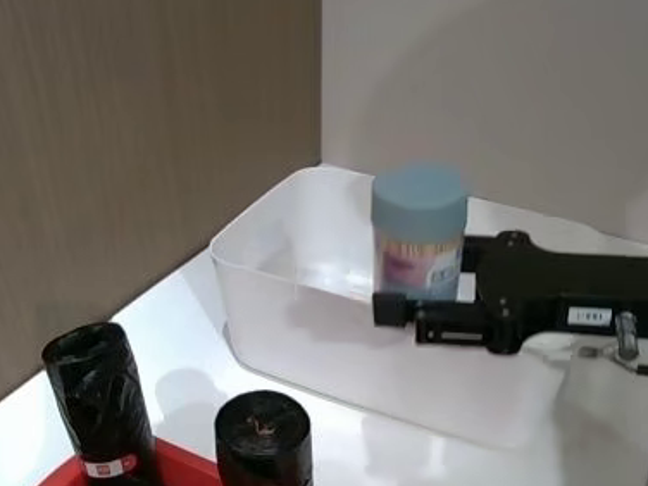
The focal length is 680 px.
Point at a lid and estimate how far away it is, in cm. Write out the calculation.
Pixel: (421, 199)
Edges: (373, 203), (466, 203)
Apparent size = 466 - 373 = 93 px
Real size: about 4.6 cm
Distance = focal length * real size / apparent size = 680 * 4.6 / 93 = 33.6 cm
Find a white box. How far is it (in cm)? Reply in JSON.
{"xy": [293, 257], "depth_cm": 68.9}
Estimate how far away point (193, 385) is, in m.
0.59
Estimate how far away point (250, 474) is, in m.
0.32
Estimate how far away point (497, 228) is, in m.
0.62
